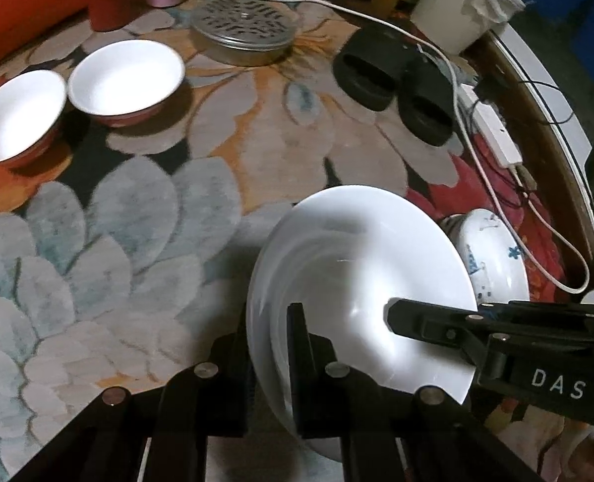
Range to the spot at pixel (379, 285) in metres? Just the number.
0.151
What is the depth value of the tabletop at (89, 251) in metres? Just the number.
0.206
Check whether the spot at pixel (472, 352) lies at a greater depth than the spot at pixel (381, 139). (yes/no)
no
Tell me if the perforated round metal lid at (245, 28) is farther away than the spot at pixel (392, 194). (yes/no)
yes
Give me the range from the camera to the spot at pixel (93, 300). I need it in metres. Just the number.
0.197
